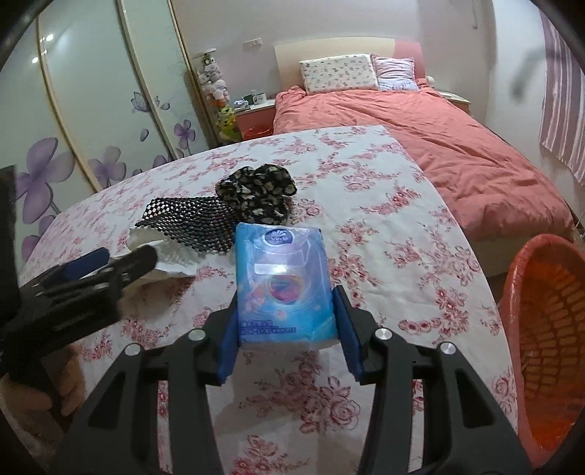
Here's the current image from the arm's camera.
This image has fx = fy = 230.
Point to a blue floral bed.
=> can't see any blue floral bed
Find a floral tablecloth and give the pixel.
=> column 384, row 255
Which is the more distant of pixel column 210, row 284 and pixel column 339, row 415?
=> pixel column 210, row 284
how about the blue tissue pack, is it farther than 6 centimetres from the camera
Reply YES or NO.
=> YES
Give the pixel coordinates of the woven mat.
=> not in the image
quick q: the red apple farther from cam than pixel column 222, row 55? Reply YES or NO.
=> not in view
